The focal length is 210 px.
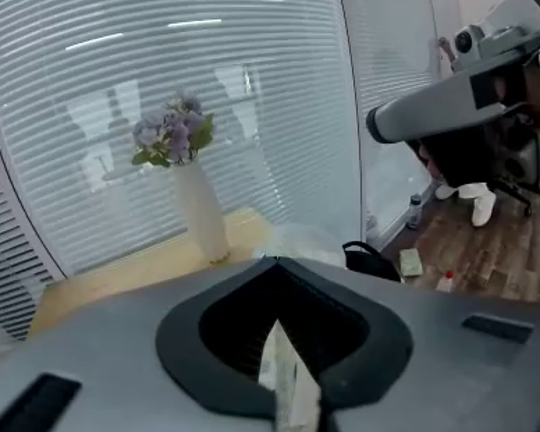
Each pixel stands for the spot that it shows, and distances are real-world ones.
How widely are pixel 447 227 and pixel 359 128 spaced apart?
101.3 cm

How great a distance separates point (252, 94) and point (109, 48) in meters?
0.36

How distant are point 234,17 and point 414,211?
140.5 centimetres

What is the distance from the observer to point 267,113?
0.53 meters

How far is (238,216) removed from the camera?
1.887ft

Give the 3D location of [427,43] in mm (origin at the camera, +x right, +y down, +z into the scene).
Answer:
(988, -982, 799)

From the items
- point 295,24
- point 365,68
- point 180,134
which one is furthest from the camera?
point 365,68

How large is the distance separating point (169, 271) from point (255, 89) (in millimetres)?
485

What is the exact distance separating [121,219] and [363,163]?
0.86 m

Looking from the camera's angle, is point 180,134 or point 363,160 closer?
point 180,134

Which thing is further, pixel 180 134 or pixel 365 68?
pixel 365 68

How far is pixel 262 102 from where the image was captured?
0.51m

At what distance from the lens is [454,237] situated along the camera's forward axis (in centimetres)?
107.7

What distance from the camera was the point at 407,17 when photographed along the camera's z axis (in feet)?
2.09

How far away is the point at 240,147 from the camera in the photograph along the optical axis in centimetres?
53.9

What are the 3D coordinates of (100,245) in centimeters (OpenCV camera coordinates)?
(-41.5, 9.6, 45.9)

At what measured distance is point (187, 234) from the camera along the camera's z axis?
539 millimetres

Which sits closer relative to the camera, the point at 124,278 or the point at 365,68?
the point at 124,278

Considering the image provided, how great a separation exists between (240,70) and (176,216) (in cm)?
41.5

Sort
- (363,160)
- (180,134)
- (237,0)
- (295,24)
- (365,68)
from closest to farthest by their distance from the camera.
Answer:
(180,134)
(237,0)
(295,24)
(365,68)
(363,160)

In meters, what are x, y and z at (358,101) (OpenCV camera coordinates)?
(0.342, -0.423, 0.674)

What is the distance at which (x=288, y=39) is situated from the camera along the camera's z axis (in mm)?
460

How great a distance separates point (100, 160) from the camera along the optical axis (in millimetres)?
387
